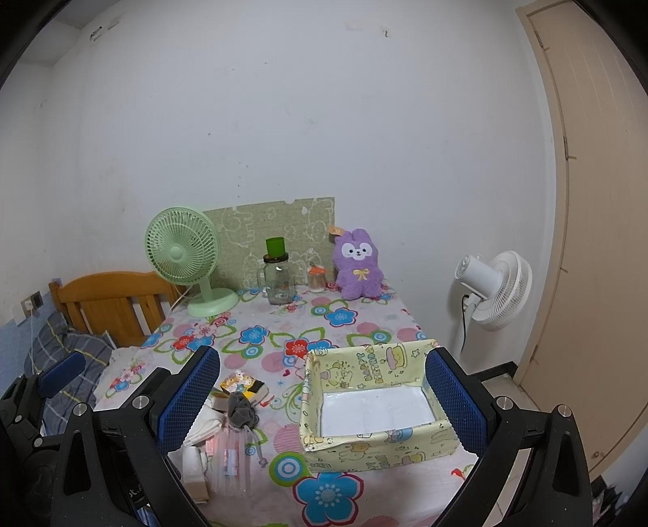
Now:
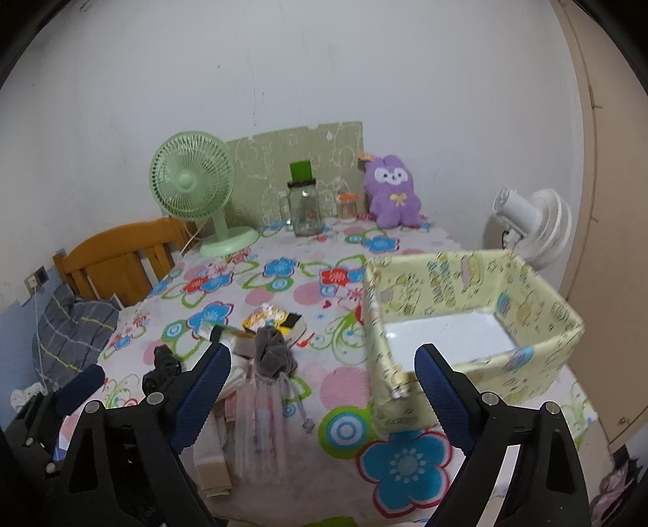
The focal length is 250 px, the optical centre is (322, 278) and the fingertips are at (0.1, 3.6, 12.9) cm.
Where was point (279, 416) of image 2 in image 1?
[243, 454]
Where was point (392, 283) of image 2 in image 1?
[329, 367]
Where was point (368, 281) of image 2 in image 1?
[304, 370]
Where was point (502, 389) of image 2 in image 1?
[396, 452]
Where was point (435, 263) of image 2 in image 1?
[363, 353]
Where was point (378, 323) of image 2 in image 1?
[302, 404]
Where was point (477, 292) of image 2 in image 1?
[403, 372]
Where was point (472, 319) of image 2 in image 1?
[401, 392]
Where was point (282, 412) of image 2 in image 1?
[245, 452]
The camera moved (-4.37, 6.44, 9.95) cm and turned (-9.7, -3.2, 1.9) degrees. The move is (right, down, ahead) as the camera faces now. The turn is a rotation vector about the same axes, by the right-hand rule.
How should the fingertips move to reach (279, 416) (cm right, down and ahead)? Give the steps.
In image 1: (243, 454)
Lens distortion: too large to triangulate
Depth ~ 20.0 cm
Right of the camera ~ -3.8 cm
Down from the camera ~ 12.5 cm
From the fingertips = (right, down, depth) - fingertips = (-3.8, 12.5, 20.0) - (0.1, 3.6, 12.9) = (-3.9, 8.9, 7.1) cm
Between the fingers? no
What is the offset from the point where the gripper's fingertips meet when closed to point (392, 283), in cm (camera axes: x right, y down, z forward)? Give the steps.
In image 1: (329, 367)
Lens distortion: small
Without the rotation = (329, 367) rotated by (9.7, 3.2, -1.9) degrees = (345, 321)
Parallax in x = 345 - 392 = -47 px
Pixels from centre = 345 - 322 = 23 px
Depth = (focal length * move right - pixels from centre * move ahead) / parallax = (250 * (-4.37) - 23 * 9.95) / (-47) = (-1092.5 - 228.85) / (-47) = -1321.35 / (-47) = 28.1 cm
Right of the camera ~ 8.1 cm
Down from the camera ~ 0.6 cm
From the fingertips = (right, down, depth) - fingertips = (8.1, 0.6, 28.1) - (0.1, 3.6, 12.9) = (8.0, -3.0, 15.2) cm
Between the fingers? no
